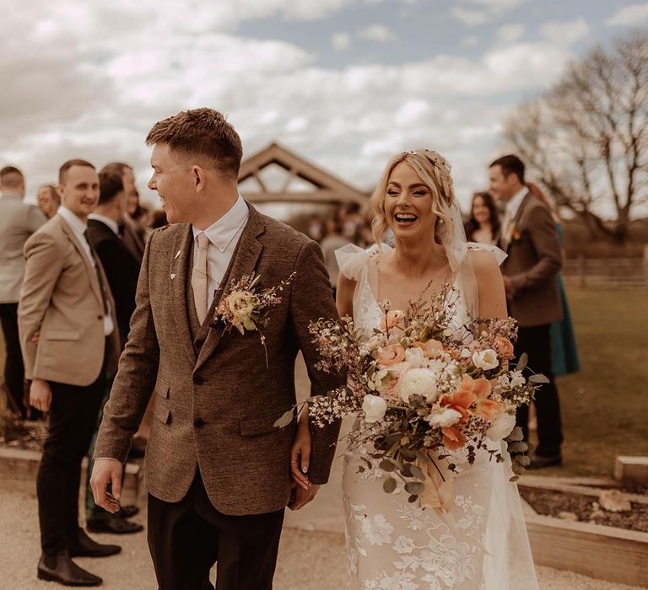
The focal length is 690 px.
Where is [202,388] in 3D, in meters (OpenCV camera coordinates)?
(-0.41, 0.32, 2.34)

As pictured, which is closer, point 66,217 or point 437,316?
point 437,316

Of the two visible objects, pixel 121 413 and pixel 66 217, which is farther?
pixel 66 217

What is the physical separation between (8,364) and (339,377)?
453 centimetres

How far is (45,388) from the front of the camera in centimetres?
382

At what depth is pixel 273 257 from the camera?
7.82 ft

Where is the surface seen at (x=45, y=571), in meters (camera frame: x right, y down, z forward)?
(-1.52, 1.51, 3.75)

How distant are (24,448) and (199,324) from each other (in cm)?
397

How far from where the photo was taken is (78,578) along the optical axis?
3.72m

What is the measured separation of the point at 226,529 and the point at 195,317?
2.46 ft

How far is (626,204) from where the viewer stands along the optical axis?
33.3 meters

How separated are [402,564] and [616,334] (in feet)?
42.4

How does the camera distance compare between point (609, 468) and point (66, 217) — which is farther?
point (609, 468)

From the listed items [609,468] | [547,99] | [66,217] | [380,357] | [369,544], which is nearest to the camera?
[380,357]

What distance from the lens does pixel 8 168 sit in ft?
20.9

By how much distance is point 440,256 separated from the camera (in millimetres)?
3145

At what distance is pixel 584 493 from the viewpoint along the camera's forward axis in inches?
181

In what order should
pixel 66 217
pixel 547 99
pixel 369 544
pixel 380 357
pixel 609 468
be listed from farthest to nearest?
pixel 547 99 > pixel 609 468 > pixel 66 217 > pixel 369 544 > pixel 380 357

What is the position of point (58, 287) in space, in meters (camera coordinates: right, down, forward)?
(-1.52, -0.04, 3.94)

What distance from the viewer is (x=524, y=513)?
4.22 meters

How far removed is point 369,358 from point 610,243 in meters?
39.8

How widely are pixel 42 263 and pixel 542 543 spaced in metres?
3.23

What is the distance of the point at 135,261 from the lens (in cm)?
502
